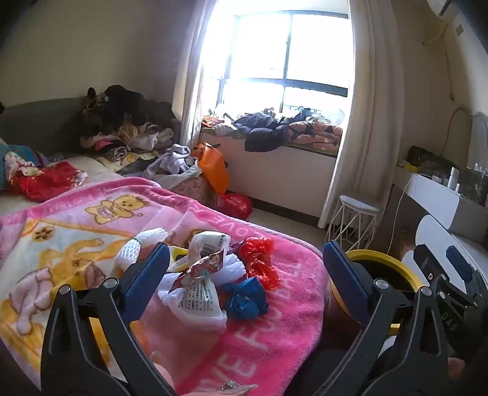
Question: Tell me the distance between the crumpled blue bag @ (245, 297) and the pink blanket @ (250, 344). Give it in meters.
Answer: 0.079 m

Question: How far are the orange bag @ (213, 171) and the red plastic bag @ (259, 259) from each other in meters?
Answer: 1.315 m

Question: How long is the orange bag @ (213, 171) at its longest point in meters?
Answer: 0.469 m

